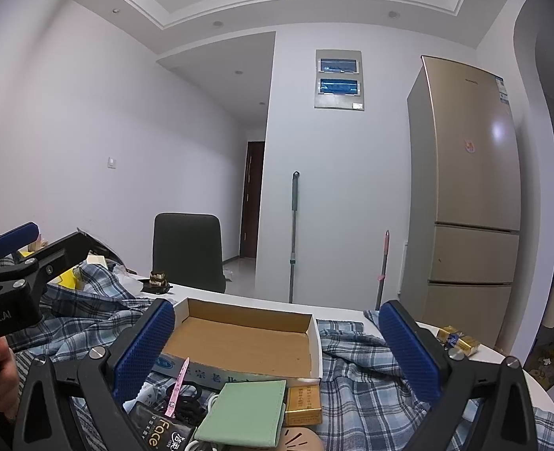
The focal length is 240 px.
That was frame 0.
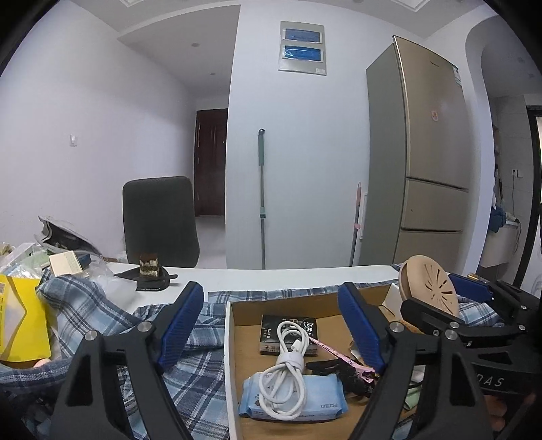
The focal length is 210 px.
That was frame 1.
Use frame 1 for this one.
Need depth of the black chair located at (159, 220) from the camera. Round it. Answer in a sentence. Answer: From the look of it, the black chair located at (159, 220) is 0.9 meters from the camera.
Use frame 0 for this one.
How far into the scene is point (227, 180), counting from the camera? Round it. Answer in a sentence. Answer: The estimated depth of point (227, 180) from the camera is 3.8 meters.
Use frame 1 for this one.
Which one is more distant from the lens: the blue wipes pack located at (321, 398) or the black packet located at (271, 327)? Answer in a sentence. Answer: Of the blue wipes pack located at (321, 398) and the black packet located at (271, 327), the more remote from the camera is the black packet.
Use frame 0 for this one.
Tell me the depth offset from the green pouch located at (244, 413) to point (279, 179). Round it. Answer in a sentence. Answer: Behind the green pouch located at (244, 413), at a greater camera distance, sits point (279, 179), by 1.4 meters.
